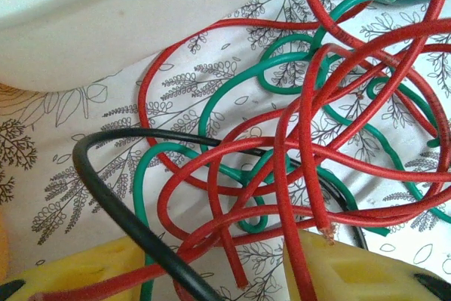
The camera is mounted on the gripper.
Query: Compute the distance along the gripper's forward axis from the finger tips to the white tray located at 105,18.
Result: 18 mm.
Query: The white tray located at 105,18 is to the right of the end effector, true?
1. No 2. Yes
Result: 1
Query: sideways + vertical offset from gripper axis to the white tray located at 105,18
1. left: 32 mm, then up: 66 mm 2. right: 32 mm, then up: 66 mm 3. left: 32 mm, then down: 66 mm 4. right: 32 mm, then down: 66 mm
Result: 1
